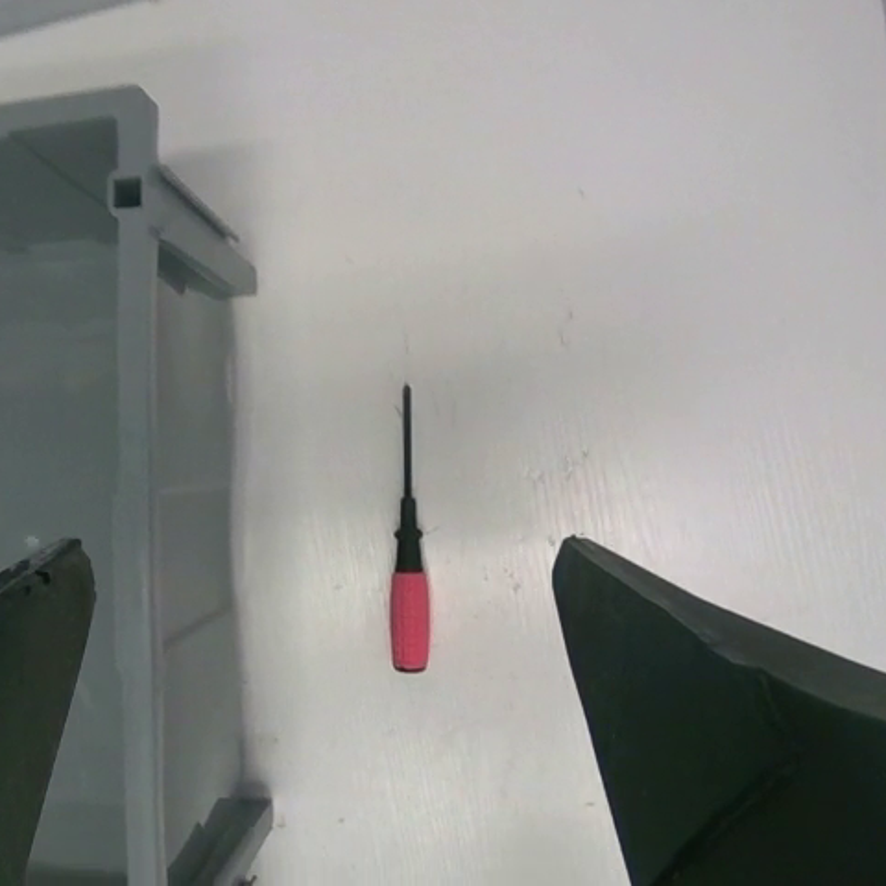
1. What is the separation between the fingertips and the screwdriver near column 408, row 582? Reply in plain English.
Something like 30.3 cm.
